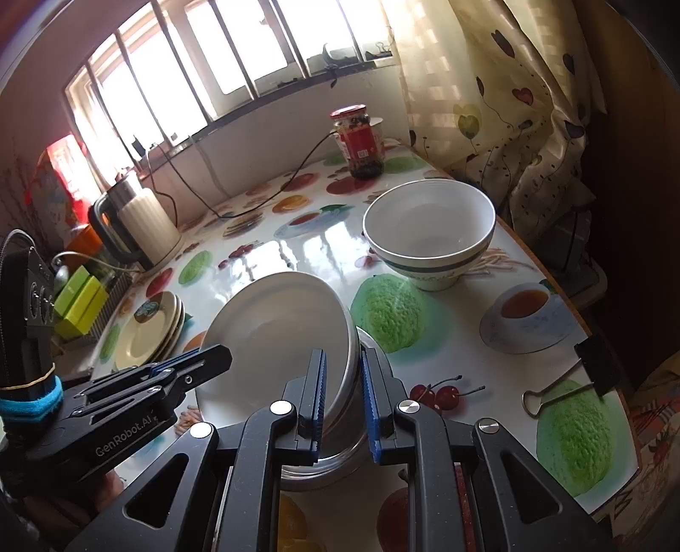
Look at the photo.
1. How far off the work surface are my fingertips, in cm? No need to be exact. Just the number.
8
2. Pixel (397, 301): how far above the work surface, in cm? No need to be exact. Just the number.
0
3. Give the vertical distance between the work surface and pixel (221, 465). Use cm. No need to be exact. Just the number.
12
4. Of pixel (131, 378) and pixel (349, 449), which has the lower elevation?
pixel (349, 449)
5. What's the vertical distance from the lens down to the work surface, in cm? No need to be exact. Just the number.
19
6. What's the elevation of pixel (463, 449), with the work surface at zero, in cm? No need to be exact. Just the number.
10
